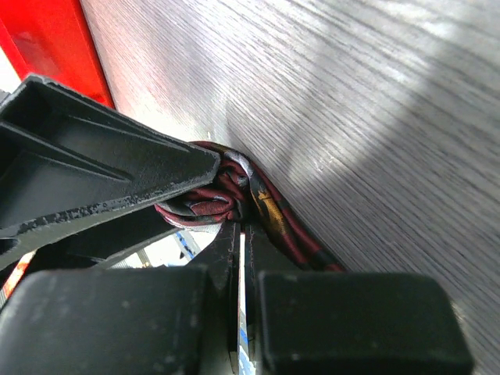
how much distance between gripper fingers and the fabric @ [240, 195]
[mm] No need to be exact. approximately 21 mm
